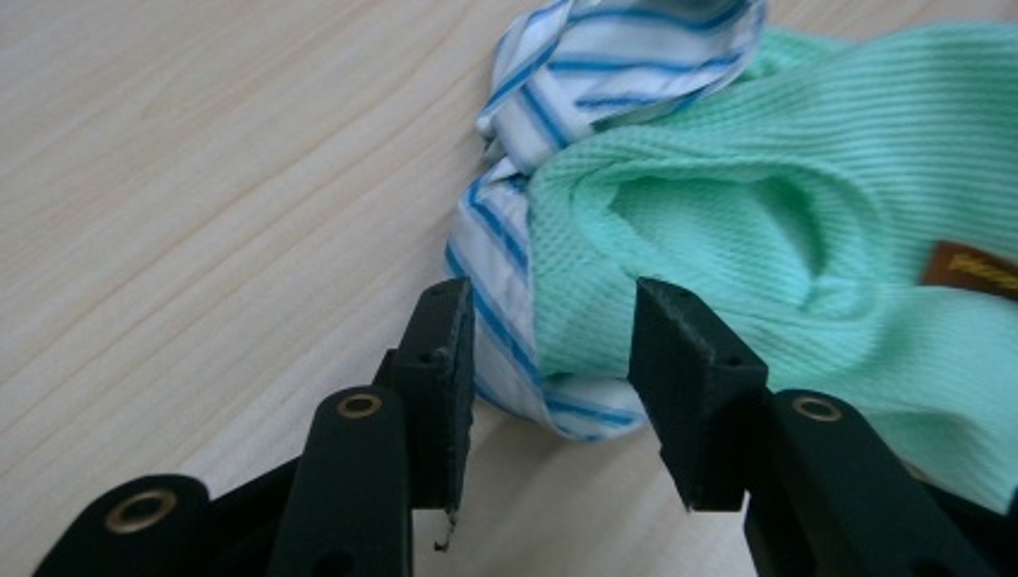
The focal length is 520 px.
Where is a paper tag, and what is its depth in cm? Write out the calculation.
Location: (963, 268)
Edge pixels: (969, 289), (976, 249)
Apparent size = √((976 − 969)² + (289 − 249)²) = 41 px
Actual size ≈ 1.1 cm
Depth = focal length × actual size ÷ apparent size = 520 × 1.1 ÷ 41 = 14.0 cm
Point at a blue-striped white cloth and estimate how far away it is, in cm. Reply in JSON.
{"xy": [606, 63], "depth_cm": 14.5}
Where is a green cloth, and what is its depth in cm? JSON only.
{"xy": [776, 198], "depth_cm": 13.3}
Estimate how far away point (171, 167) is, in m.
0.163
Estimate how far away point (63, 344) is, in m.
0.140
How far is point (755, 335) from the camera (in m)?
0.110
